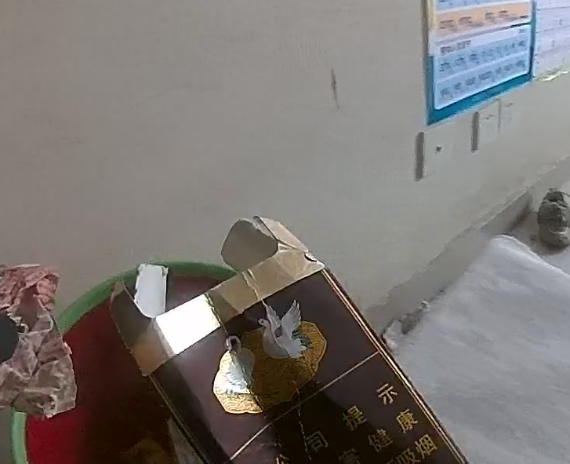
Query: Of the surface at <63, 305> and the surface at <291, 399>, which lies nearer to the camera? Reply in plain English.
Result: Pretty sure it's the surface at <291, 399>.
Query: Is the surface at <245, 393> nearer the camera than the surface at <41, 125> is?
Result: Yes
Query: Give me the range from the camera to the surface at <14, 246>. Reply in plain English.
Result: Estimated at 42.0 centimetres.
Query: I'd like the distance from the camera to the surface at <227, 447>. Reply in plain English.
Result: That's 9.6 centimetres.
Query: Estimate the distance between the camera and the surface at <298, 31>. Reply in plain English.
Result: The camera is 54.7 centimetres from the surface at <298, 31>.
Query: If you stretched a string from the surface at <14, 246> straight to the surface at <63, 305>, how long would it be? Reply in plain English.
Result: Best guess: 9.0 centimetres.
